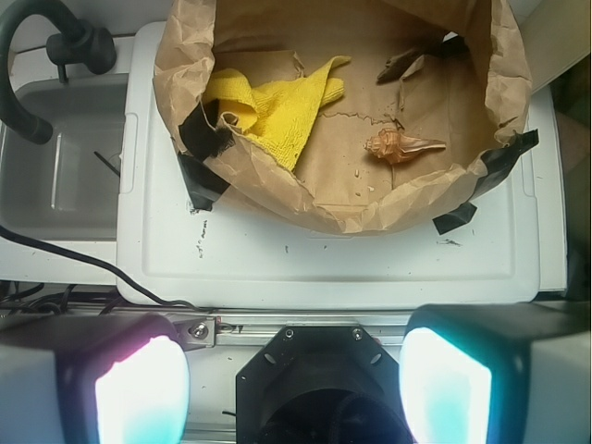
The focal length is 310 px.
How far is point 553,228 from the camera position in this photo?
0.280 metres

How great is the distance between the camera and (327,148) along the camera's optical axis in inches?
11.54

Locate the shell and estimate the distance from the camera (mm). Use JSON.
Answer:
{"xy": [400, 145], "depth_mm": 269}

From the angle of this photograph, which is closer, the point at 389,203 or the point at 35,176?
the point at 389,203

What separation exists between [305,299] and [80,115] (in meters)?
0.292

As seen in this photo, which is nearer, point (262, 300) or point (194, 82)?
point (194, 82)

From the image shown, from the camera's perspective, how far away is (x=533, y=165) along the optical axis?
286 millimetres

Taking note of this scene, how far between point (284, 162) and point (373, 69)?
0.474 feet

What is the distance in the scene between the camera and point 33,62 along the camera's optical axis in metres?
0.309

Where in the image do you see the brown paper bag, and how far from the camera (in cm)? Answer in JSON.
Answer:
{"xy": [278, 184], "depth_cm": 17.4}

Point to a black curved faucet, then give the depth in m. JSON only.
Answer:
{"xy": [89, 50], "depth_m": 0.285}

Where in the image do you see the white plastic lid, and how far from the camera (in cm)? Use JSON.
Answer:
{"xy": [324, 265], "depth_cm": 27.9}

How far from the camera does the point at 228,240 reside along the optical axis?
0.927 feet

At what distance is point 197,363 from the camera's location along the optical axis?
0.899ft

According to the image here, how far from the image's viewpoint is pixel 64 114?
301 mm

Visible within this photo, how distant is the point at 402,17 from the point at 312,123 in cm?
13.4

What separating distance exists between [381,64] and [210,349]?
321mm

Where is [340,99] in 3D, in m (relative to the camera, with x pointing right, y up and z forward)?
(0.059, 0.125, 0.297)

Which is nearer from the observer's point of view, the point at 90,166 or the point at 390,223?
the point at 390,223

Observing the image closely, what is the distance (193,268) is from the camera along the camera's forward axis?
281 mm

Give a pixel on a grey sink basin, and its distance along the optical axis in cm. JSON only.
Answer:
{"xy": [66, 166], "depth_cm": 29.7}

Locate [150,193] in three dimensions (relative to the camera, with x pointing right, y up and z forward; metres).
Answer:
(-0.125, 0.031, 0.288)

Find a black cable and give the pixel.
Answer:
(83, 259)
